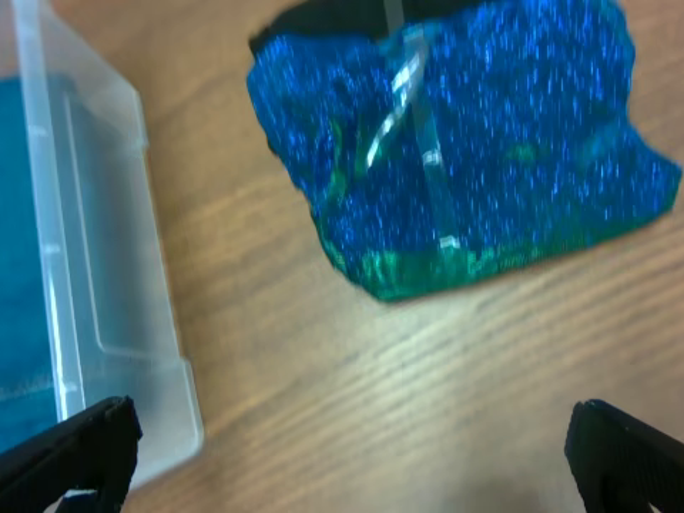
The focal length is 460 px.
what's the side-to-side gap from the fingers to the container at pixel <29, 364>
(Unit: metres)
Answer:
left: 0.241 m
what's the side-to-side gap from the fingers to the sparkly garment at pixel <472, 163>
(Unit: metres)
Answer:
right: 0.071 m
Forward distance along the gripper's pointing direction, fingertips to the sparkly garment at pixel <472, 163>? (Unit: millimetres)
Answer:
205 mm
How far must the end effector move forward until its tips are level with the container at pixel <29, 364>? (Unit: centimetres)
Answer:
20.2 cm
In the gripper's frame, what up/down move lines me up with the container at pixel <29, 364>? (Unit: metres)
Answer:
down: 0.144 m
